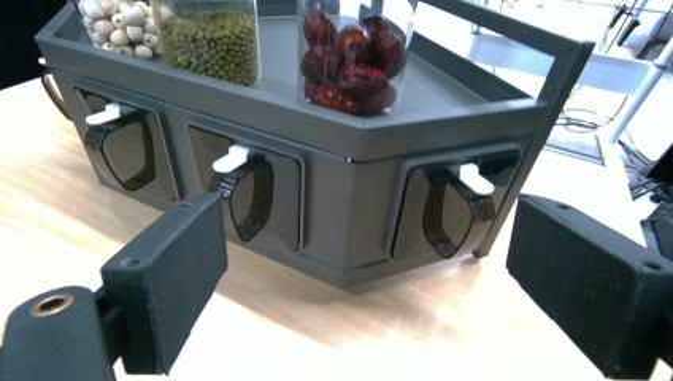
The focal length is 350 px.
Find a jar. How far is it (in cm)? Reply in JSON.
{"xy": [356, 32], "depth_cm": 17.2}
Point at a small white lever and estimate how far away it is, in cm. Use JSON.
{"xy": [470, 178], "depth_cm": 20.0}
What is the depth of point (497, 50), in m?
1.600
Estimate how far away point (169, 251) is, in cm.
7.0
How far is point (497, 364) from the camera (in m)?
0.235
